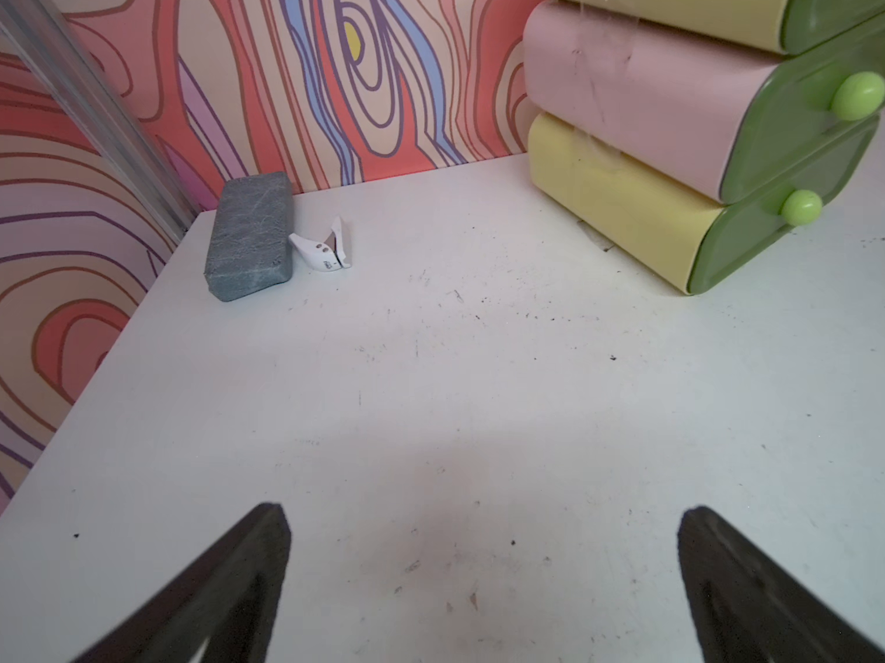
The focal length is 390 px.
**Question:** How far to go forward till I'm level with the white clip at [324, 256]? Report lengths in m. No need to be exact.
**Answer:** about 0.27 m

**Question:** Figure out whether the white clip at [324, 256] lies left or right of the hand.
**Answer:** left

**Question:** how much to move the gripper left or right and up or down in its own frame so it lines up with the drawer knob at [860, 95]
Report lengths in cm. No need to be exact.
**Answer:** 20 cm to the right / 9 cm up

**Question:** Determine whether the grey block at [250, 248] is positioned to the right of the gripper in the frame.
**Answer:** no

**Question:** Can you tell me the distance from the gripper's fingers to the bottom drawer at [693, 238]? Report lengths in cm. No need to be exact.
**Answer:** about 22 cm

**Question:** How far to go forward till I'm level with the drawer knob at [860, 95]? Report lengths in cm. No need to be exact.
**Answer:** about 18 cm

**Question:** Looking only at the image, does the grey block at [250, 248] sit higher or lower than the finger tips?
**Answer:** higher

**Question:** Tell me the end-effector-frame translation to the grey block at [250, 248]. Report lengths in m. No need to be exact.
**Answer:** 0.22 m to the left / 0.03 m down / 0.28 m forward

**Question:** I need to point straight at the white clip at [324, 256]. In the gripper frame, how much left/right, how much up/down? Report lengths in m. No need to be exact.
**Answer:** 0.15 m to the left / 0.03 m down

